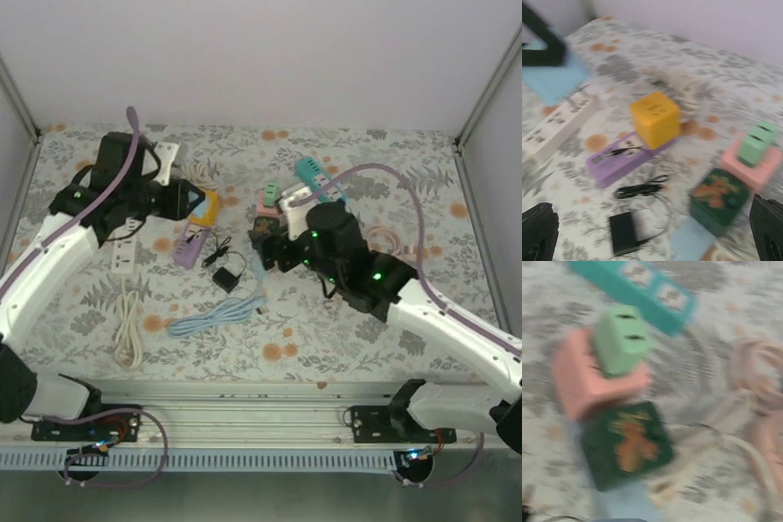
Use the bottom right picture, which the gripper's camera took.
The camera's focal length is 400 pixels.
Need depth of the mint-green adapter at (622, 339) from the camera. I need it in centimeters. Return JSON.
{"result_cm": 28.6}
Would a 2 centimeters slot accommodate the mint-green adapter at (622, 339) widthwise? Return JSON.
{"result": false}
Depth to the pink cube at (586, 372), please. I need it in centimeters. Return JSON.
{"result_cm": 31.6}
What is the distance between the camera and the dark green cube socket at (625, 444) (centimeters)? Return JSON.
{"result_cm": 30.5}
